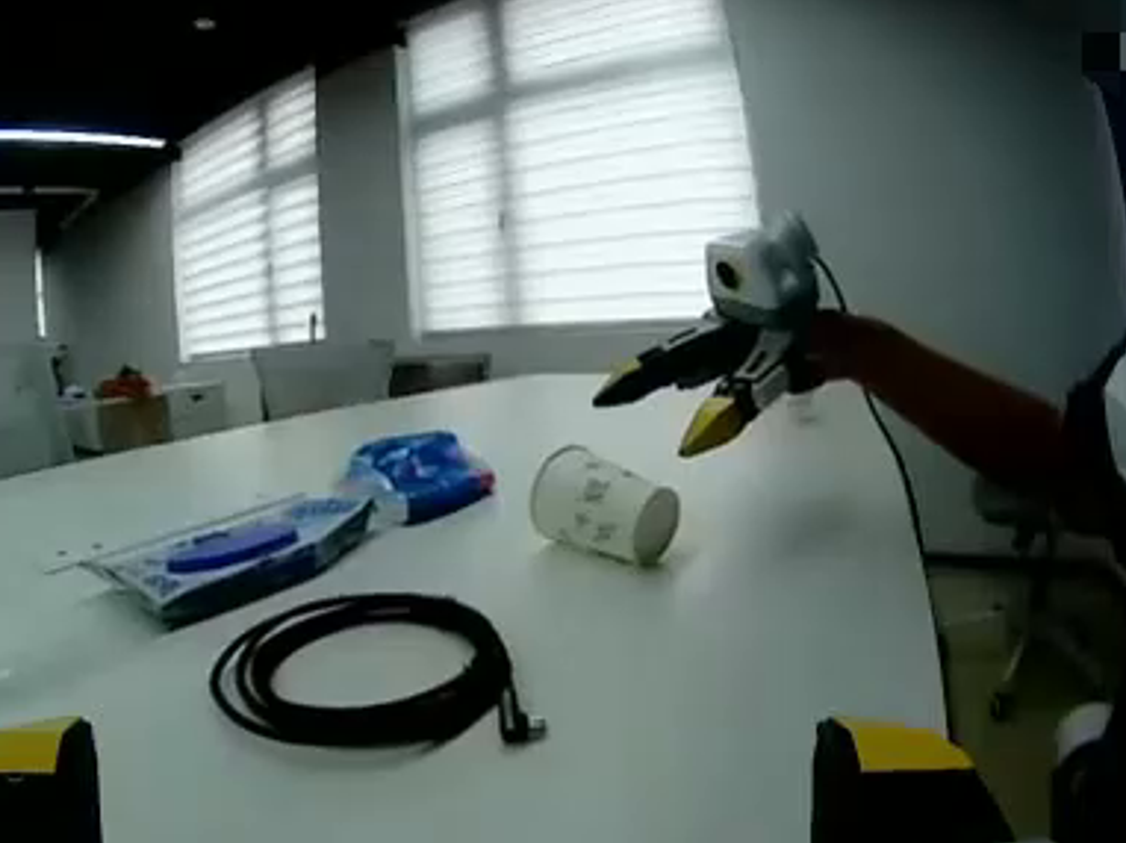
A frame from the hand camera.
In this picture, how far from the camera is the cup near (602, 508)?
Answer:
The depth is 39 cm.
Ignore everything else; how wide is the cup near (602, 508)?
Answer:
About 6 cm across.
